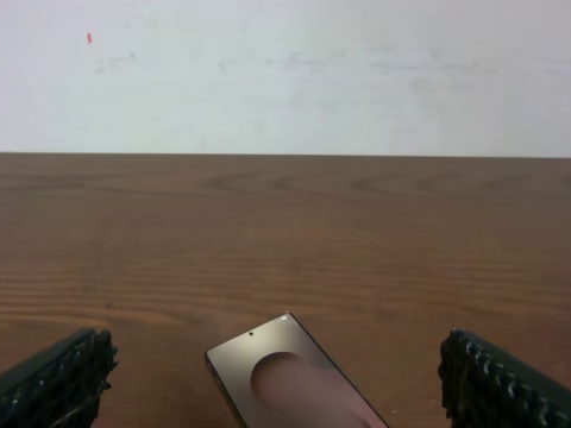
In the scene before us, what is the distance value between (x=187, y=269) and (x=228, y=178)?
0.196m

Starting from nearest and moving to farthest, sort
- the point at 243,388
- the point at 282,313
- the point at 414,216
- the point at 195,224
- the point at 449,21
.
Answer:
the point at 243,388
the point at 282,313
the point at 195,224
the point at 414,216
the point at 449,21

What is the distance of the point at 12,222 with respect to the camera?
0.412m

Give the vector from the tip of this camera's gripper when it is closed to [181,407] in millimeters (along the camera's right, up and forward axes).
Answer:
(-65, -92, 153)

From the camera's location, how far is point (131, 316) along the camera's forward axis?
31.0 cm

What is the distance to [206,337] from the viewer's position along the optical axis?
0.298 metres

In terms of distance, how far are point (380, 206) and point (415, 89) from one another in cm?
21.8

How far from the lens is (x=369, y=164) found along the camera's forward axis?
601mm

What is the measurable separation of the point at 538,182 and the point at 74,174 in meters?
0.667

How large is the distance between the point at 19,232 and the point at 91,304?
15.2cm

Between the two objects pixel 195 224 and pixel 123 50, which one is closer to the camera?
pixel 195 224

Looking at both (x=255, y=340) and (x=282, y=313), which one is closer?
(x=255, y=340)

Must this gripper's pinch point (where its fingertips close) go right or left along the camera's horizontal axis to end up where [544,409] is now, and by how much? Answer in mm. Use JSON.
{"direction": "right", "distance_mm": 45}

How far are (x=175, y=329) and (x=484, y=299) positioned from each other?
0.275 m

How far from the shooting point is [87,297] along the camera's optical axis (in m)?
0.325

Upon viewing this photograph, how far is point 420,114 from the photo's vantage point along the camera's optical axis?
611mm

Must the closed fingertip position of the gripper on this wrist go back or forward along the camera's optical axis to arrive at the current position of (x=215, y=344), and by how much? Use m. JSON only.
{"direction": "forward", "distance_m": 0.198}

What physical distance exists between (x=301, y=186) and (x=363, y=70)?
199 millimetres

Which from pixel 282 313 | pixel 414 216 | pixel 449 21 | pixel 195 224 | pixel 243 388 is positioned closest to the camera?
pixel 243 388

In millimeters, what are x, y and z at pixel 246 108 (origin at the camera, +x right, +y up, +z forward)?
(-57, 156, 571)

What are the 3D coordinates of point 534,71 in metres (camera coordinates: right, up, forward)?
(0.383, 0.219, 0.596)

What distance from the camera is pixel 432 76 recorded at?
0.582 metres

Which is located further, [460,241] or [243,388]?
[460,241]

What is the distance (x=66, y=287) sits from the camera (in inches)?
13.15

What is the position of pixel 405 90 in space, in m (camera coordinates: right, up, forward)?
(0.181, 0.187, 0.588)

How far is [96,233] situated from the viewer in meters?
0.404

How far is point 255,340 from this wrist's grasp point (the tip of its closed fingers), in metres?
0.205
